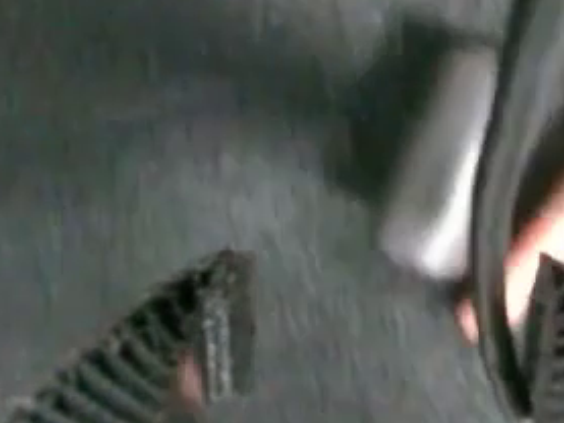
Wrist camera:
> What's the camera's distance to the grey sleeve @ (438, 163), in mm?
~155 millimeters
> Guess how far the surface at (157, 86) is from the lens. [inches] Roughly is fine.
~6 inches
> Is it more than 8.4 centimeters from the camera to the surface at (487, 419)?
Yes
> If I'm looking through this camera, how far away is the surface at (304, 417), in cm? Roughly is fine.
~18 centimeters
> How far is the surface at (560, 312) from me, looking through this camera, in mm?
~114 millimeters
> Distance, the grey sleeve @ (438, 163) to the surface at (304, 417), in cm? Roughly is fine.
~6 centimeters
